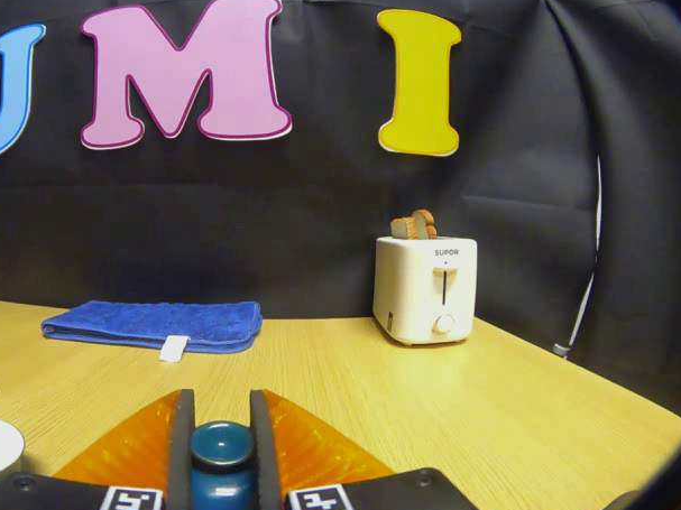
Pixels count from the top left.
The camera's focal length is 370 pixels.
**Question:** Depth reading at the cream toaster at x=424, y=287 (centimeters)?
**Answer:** 50.0

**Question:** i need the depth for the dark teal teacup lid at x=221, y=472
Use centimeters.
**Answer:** 8.9

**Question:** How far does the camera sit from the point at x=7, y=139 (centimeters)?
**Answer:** 46.5

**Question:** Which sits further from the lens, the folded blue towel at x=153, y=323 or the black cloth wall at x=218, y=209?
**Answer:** black cloth wall

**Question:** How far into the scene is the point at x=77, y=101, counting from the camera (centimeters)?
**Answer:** 49.5

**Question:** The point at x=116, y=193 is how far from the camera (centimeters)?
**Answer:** 56.7

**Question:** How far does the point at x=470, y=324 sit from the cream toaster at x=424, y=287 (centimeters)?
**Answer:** 10.7

